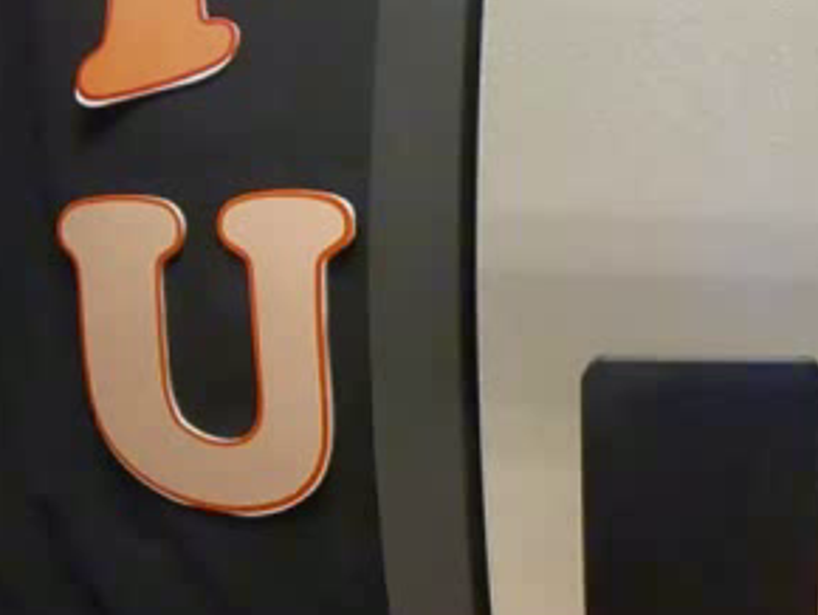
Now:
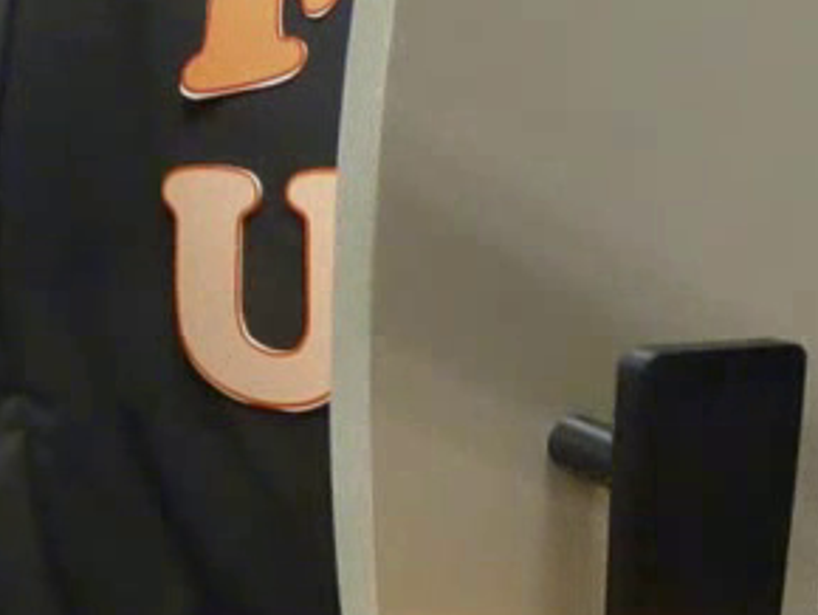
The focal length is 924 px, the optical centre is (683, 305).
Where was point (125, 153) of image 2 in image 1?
[13, 186]
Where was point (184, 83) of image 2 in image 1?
[80, 88]
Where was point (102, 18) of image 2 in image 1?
out of view
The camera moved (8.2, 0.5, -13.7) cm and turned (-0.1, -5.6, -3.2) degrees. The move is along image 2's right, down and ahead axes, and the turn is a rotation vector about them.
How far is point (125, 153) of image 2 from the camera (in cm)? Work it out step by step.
Same point in image 1: (13, 186)
Lens distortion: too large to triangulate
Depth ≈ 87.5 cm
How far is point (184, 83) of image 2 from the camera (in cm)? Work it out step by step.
Same point in image 1: (80, 88)
Lens distortion: too large to triangulate
Depth ≈ 86.5 cm
